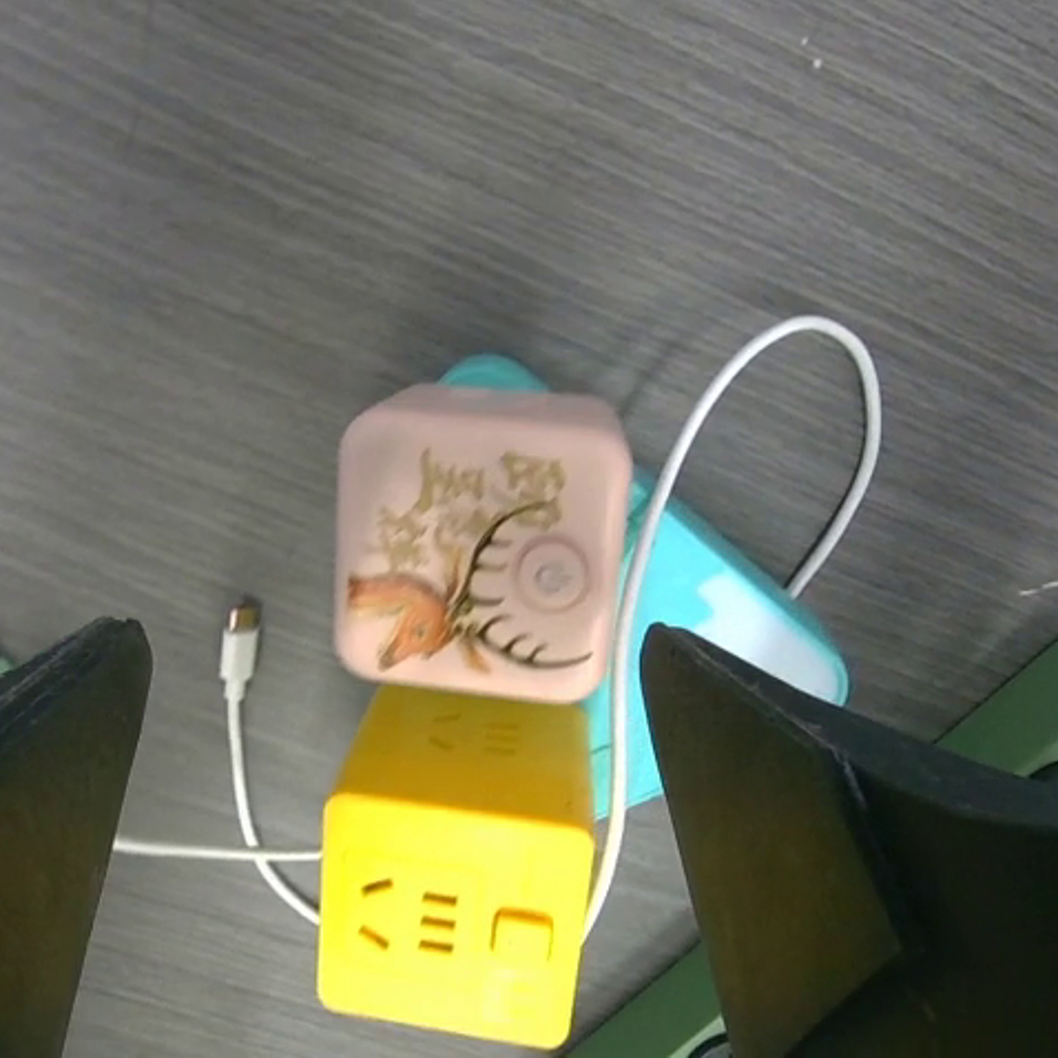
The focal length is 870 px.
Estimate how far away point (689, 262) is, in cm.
24.1
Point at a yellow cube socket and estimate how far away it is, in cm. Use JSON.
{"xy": [459, 815], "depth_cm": 18.3}
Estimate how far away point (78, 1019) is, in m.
0.304
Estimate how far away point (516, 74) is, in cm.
22.6
